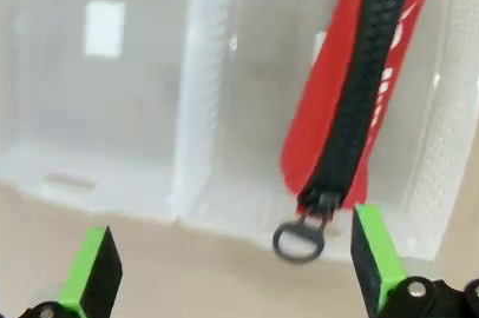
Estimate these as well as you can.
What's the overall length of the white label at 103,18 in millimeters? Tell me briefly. Probably 53mm.
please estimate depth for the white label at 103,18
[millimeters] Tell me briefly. Roughly 386mm.
